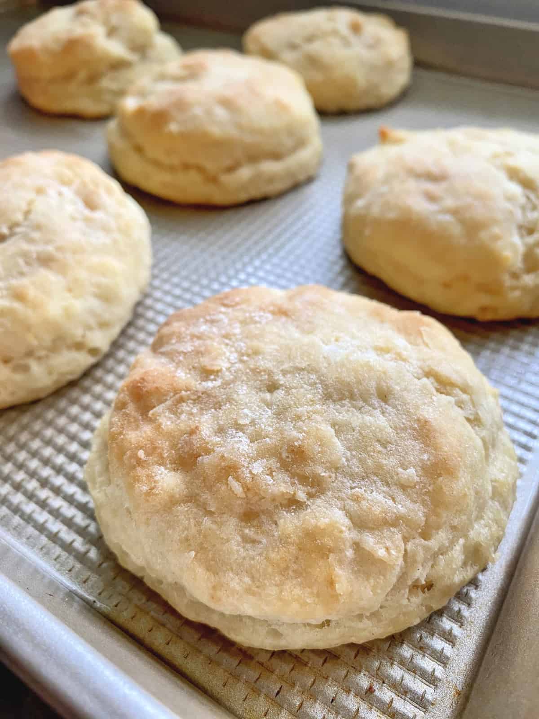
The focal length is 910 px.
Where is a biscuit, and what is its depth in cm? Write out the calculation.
Location: (305, 466)
Edges: (89, 462), (517, 473)
Apparent size = √((517 - 89)² + (473 - 462)²) = 428 px
True size ≈ 7.4 cm
Depth = focal length × true size / apparent size = 910 × 7.4 / 428 = 15.7 cm
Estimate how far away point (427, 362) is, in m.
0.169
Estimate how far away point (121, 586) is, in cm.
16.5
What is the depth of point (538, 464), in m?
0.181
